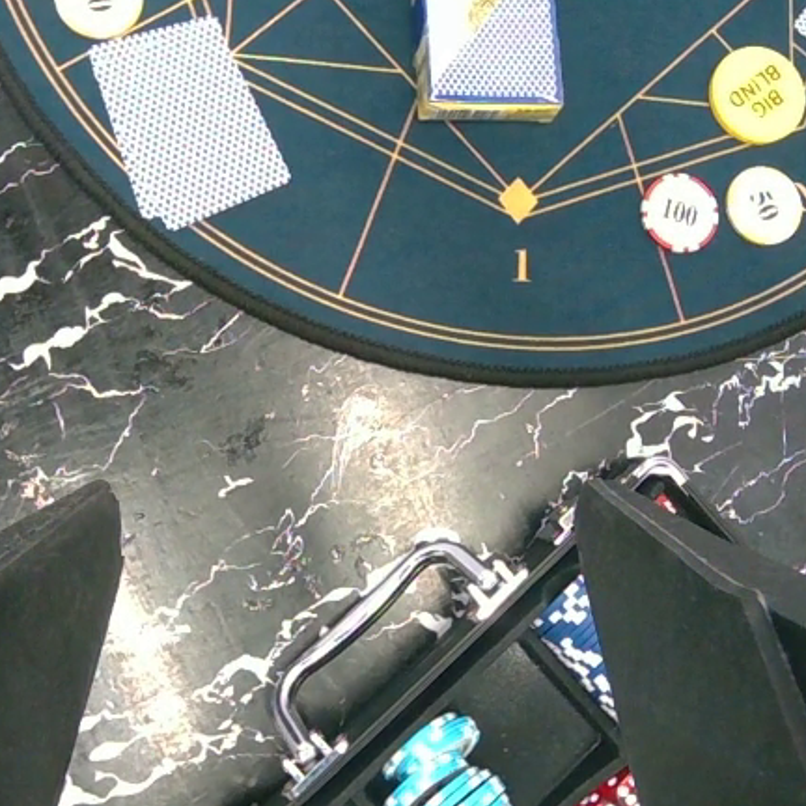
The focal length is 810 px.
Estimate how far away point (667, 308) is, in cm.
39.6
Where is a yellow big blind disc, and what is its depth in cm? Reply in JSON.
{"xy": [758, 84], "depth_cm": 40.9}
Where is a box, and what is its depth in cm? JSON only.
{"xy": [489, 69], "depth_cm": 37.5}
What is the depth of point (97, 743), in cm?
35.1
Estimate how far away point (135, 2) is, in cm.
38.1
